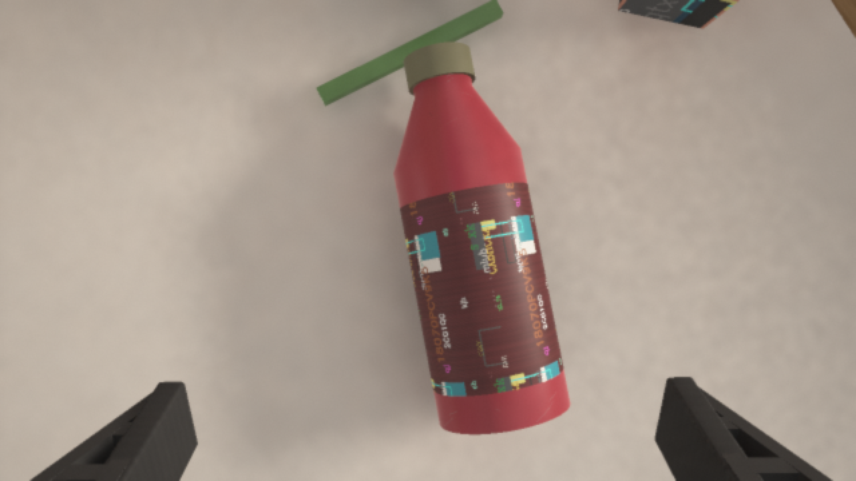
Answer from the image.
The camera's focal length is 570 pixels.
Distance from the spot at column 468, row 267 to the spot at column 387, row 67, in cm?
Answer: 11.3
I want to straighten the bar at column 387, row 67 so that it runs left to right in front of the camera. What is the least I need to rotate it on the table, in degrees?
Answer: 28
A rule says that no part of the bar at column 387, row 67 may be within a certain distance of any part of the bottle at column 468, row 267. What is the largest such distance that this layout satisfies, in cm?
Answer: 1.3
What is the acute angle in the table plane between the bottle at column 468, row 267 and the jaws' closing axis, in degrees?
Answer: 80
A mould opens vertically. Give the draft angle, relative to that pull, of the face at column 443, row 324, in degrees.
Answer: 43
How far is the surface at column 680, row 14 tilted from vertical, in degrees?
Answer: 0
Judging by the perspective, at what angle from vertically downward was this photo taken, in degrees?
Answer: 5
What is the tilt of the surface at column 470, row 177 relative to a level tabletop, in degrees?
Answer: 0
